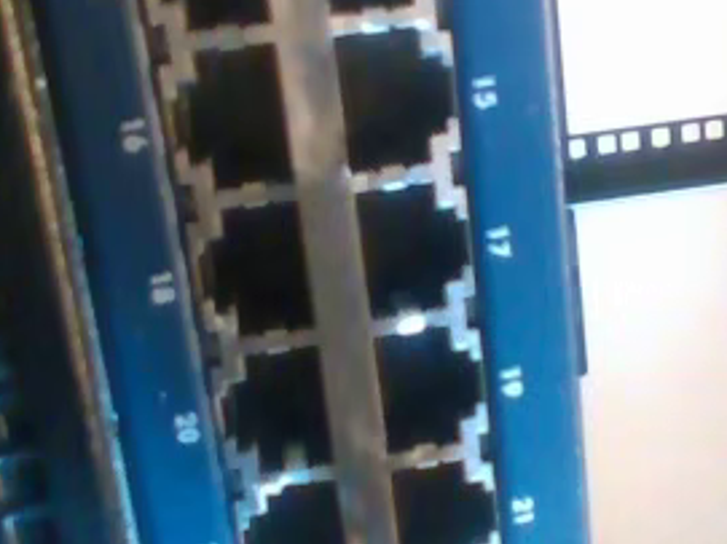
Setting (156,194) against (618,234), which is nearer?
(156,194)

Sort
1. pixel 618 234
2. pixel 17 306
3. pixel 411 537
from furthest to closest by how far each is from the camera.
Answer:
pixel 618 234, pixel 411 537, pixel 17 306

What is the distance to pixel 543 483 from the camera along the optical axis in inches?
6.29

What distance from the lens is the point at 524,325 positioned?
15.5cm

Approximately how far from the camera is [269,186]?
0.15 metres

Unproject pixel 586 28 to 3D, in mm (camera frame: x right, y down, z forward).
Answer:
(366, -400, 2713)

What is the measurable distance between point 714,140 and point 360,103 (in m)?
0.75

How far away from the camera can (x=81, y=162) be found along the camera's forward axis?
0.478ft

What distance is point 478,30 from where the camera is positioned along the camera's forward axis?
146 mm

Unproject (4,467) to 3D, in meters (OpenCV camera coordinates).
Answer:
(-0.031, 0.017, 0.144)

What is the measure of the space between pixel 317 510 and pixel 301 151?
0.04 metres

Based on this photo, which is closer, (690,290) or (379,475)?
(379,475)

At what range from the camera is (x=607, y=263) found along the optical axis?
2.83 meters

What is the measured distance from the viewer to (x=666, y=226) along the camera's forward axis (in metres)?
2.82

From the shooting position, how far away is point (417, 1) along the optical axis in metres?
0.14

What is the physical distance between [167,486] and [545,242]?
0.04 meters

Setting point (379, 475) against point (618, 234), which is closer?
point (379, 475)

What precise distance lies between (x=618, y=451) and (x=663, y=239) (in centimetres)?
40.2

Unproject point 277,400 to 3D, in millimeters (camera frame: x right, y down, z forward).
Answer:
(-8, 12, 155)

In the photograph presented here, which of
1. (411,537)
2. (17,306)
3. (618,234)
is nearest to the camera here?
(17,306)

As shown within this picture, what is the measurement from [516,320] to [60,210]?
0.04 metres

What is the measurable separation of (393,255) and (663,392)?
2.82m

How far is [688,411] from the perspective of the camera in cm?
292.6
